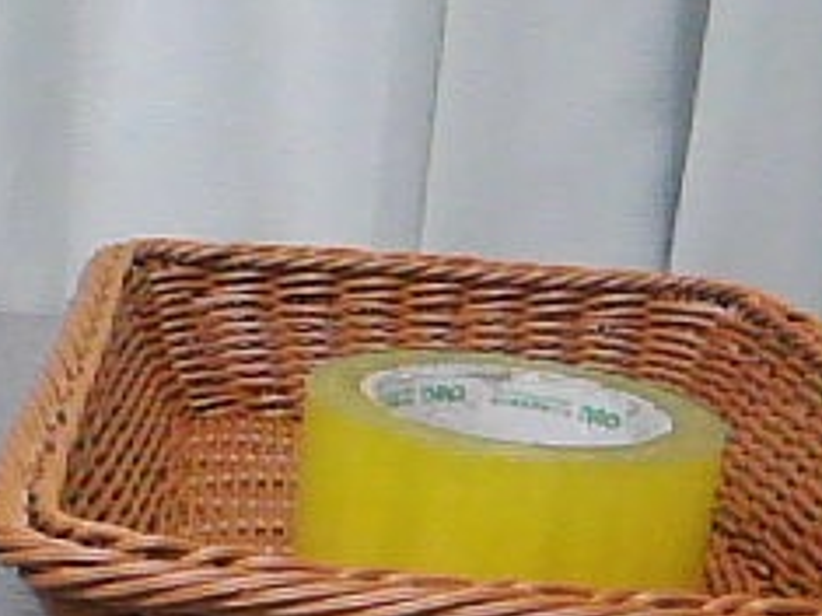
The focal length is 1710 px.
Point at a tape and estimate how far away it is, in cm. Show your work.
Pixel: (491, 467)
Opposite edges: (301, 448), (715, 488)
Size in pixels = sqrt((715 - 301)^2 + (488 - 448)^2) = 416 px
Real size: about 10.4 cm
Depth = focal length * real size / size in pixels = 1710 * 10.4 / 416 = 42.8 cm
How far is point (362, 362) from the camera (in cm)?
47.8
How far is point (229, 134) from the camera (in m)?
0.770
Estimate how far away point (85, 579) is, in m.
0.299
